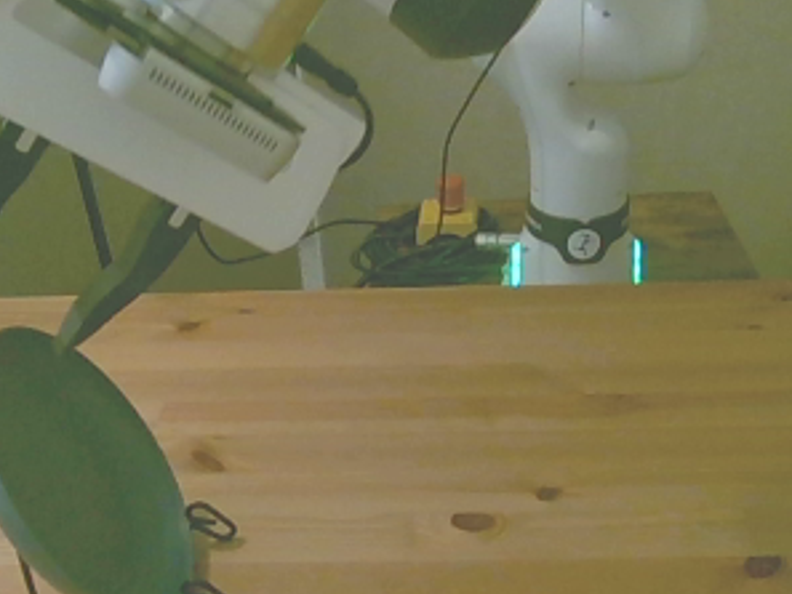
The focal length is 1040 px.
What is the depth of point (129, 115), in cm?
45.7
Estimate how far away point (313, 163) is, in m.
0.505
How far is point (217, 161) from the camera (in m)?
0.484
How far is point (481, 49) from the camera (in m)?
0.532
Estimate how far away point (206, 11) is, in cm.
42.5
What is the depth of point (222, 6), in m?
0.425
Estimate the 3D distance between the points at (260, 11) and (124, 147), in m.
0.088
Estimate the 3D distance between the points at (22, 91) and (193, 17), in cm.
7.7
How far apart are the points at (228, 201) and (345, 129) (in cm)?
6.6
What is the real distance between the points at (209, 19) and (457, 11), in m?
0.135
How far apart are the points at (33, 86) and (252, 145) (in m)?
0.099
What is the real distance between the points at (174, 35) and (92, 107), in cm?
4.8
